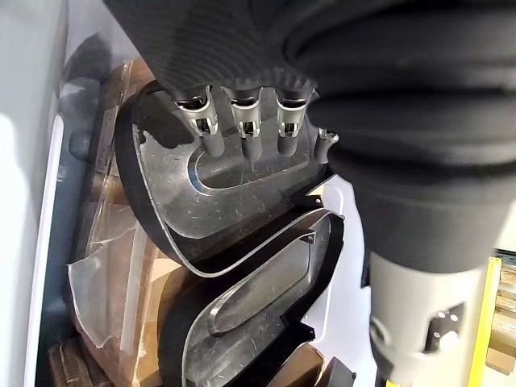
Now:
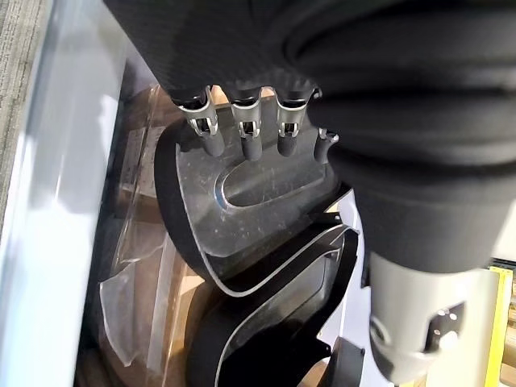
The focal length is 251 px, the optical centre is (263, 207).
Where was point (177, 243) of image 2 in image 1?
[143, 223]
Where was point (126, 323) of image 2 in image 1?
[99, 306]
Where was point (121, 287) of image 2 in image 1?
[92, 269]
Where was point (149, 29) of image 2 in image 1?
on the gripper
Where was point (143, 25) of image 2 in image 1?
on the gripper
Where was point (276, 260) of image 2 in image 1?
[252, 242]
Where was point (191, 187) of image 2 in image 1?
[160, 165]
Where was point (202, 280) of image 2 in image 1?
[176, 263]
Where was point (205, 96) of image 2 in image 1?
on the gripper
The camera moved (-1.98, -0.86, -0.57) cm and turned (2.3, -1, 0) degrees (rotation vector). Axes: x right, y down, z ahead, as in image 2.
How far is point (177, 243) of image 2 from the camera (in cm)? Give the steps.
Same point in image 1: (143, 223)
Lens distortion: small
With the camera's turn undone = (143, 223) rotated by (-2.3, 1, 0) degrees = (148, 233)
Parallax in x = 148 - 177 = -29 px
Pixels from centre = 148 - 263 = -115 px
Depth = (focal length · move right - pixels from centre · move ahead) / parallax = (251 · (-1.98) - (-115) · (-0.57)) / (-29) = (-496.98 - 65.55) / (-29) = -562.53 / (-29) = 19.4 cm
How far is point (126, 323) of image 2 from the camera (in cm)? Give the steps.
Same point in image 1: (99, 306)
Lens distortion: small
With the camera's turn undone = (99, 306) rotated by (-2.3, 1, 0) degrees = (103, 317)
Parallax in x = 103 - 126 = -23 px
Pixels from centre = 103 - 263 = -160 px
Depth = (focal length · move right - pixels from centre · move ahead) / parallax = (251 · (-1.98) - (-160) · (-0.57)) / (-23) = (-496.98 - 91.2) / (-23) = -588.18 / (-23) = 25.6 cm
